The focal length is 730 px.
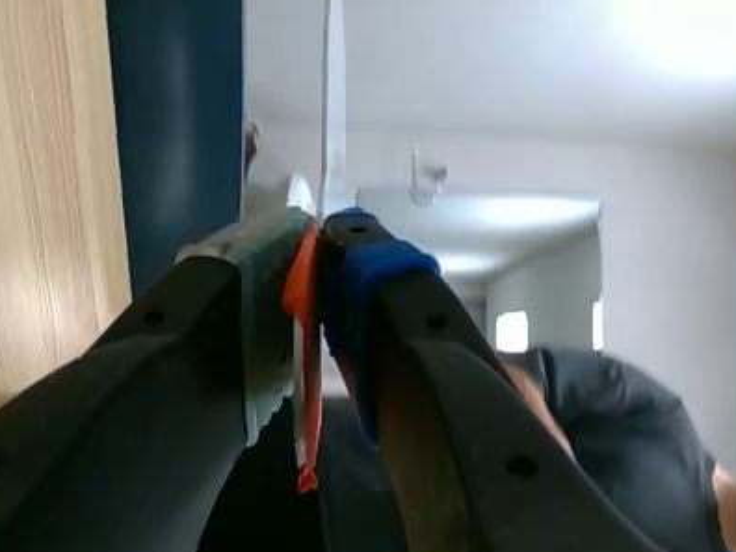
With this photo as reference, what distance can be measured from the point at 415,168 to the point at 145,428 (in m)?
2.644

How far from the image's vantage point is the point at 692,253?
2606mm

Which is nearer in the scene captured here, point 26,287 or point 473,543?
point 473,543

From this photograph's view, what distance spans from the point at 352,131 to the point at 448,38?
0.789 m

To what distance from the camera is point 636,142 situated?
2627 millimetres

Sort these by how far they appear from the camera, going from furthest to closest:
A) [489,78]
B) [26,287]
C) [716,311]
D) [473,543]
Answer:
1. [716,311]
2. [489,78]
3. [26,287]
4. [473,543]

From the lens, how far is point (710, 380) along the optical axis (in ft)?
8.401

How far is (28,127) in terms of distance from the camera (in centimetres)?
36.5

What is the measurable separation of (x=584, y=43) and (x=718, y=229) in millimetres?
1064

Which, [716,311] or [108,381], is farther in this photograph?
[716,311]

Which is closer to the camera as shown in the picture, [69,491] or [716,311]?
[69,491]

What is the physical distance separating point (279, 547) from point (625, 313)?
196.4 cm

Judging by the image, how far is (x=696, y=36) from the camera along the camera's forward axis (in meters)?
1.852

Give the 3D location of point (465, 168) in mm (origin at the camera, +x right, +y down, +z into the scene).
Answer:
(361, -402, 2671)

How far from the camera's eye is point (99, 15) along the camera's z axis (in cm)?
44.4

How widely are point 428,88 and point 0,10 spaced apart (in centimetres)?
207.4

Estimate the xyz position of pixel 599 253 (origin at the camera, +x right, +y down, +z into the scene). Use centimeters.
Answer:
(84.0, -8.3, 262.3)

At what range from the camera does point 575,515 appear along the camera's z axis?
63mm

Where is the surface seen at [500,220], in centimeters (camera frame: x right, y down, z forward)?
(51.3, -21.8, 279.6)

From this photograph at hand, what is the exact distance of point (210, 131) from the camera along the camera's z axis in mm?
585

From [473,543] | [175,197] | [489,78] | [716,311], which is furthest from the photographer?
[716,311]

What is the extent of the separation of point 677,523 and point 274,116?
1.986 m

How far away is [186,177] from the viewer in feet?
1.907
